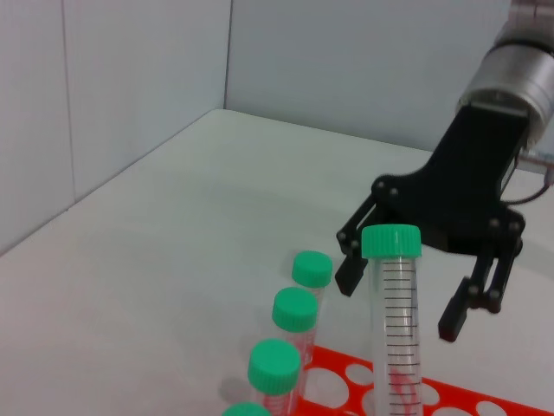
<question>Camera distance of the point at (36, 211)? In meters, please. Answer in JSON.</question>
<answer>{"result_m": 0.470}</answer>
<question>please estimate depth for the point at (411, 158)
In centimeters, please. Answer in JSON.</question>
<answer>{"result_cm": 74.4}</answer>
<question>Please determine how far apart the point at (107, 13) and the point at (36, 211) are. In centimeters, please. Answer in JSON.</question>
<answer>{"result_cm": 18.9}</answer>
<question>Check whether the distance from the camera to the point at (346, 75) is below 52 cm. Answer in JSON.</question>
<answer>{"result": false}</answer>
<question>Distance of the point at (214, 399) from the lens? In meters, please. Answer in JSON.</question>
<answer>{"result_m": 0.340}</answer>
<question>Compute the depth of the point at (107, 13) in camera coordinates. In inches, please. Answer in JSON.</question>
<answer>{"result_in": 19.0}</answer>
